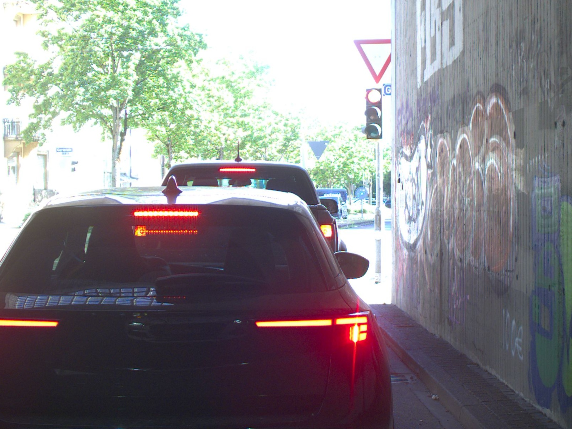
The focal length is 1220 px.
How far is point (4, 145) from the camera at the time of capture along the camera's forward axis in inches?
2387

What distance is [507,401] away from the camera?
8.58 meters

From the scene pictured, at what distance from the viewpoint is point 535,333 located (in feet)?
27.2

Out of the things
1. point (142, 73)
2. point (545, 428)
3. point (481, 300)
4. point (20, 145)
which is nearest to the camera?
point (545, 428)

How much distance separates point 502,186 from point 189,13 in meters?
46.4

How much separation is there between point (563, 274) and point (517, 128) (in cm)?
174

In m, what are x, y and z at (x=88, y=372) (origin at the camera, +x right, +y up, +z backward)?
(-0.68, -0.54, -4.20)

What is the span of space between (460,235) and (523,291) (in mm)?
2736

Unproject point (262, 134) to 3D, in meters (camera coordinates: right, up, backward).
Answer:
(-1.46, 5.07, -78.14)

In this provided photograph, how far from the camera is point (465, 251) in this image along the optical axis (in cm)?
1108

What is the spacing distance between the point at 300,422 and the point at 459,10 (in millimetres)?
7479

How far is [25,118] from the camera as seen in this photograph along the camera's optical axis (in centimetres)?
6147

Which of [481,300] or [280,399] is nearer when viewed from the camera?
[280,399]

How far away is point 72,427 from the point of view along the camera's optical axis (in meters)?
4.34

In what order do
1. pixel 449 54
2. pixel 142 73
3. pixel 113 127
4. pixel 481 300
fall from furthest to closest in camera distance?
pixel 113 127, pixel 142 73, pixel 449 54, pixel 481 300

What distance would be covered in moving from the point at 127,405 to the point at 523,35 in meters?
5.26

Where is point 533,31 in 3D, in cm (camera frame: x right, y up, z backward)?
(168, 123, -829)

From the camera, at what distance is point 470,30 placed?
427 inches

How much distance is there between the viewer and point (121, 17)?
52993 millimetres

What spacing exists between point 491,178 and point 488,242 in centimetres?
53

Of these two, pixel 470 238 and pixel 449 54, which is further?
pixel 449 54

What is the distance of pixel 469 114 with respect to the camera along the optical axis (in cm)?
1086
